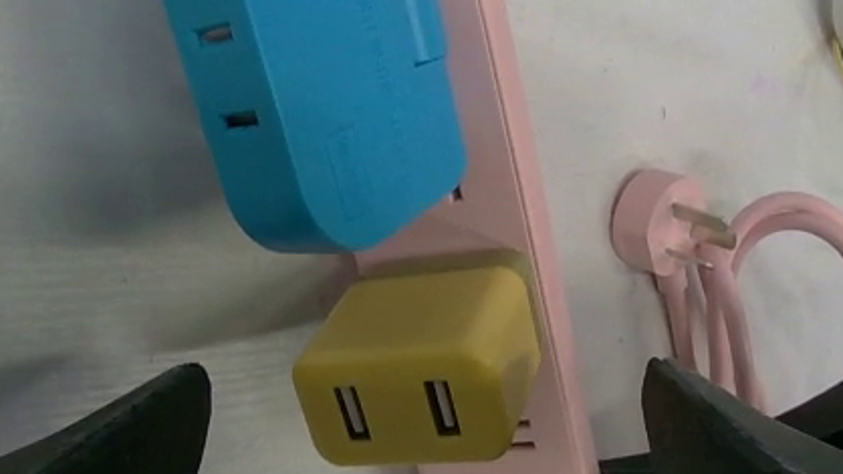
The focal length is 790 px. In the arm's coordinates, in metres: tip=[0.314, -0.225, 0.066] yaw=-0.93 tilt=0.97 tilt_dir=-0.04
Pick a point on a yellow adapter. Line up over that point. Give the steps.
Yellow adapter: pixel (420, 368)
Going straight down, the gripper lands at: (427, 374)
Gap right in the image ≈ -0.007 m
Gap up in the image ≈ 0.004 m
Image right, in the arm's axes = (cos(yaw), sin(yaw)) = (cos(-0.93), sin(-0.93)) = (0.598, -0.802)
Image up, in the arm's axes = (-sin(yaw), cos(yaw)) = (0.802, 0.598)
Move = gap right × image right + gap up × image up = -0.007 × (0.598, -0.802) + 0.004 × (0.802, 0.598) = (-0.001, 0.008) m
Target = tip + move = (0.314, -0.225) + (-0.001, 0.008) = (0.313, -0.217) m
Length of the move = √((-0.001)² + 0.008²) = 0.008 m
Lined up already (within 0.02 m)? 0.008 < 0.02, so yes
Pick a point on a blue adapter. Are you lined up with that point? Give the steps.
Blue adapter: pixel (303, 7)
Going straight down, the gripper lands at: (427, 374)
Gap right in the image ≈ -0.029 m
Gap up in the image ≈ 0.063 m
Image right, in the arm's axes = (cos(yaw), sin(yaw)) = (cos(-0.93), sin(-0.93)) = (0.598, -0.802)
Image up, in the arm's axes = (-sin(yaw), cos(yaw)) = (0.802, 0.598)
Move = gap right × image right + gap up × image up = -0.029 × (0.598, -0.802) + 0.063 × (0.802, 0.598) = (0.033, 0.061) m
Target = tip + move = (0.314, -0.225) + (0.033, 0.061) = (0.347, -0.164) m
Length of the move = √(0.033² + 0.061²) = 0.069 m
Lined up (within 0.02 m)? 0.069 ≥ 0.02, so no
